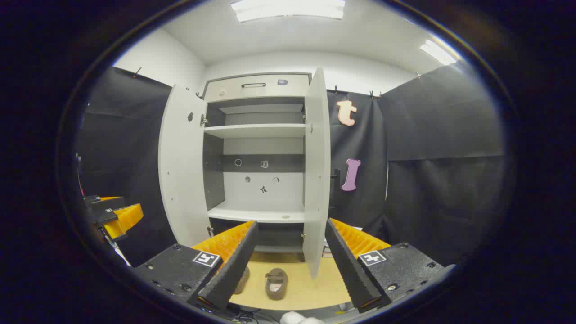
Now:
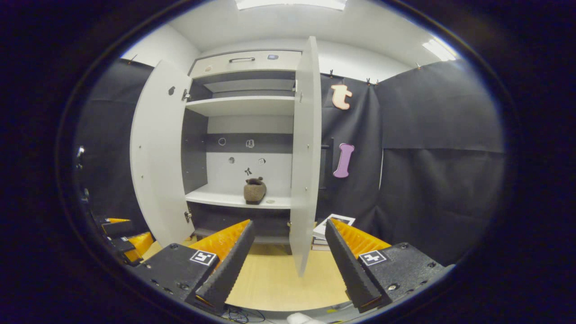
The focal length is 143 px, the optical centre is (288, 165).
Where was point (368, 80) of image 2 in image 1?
[371, 93]
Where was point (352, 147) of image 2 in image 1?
[358, 162]
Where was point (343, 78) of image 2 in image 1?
[347, 93]
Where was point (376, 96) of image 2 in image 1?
[380, 110]
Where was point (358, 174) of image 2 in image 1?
[365, 186]
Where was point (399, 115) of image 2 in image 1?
[402, 127]
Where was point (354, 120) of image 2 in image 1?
[359, 135]
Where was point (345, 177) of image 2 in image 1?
[353, 190]
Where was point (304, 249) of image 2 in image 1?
[316, 256]
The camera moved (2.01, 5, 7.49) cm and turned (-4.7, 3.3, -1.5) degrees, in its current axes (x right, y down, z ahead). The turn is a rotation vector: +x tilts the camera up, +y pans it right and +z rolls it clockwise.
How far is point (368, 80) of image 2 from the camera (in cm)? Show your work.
In image 1: (371, 93)
Lens distortion: too large to triangulate
Depth ≈ 98.6 cm
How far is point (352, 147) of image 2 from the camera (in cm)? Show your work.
In image 1: (358, 162)
Lens distortion: too large to triangulate
Depth ≈ 104.2 cm
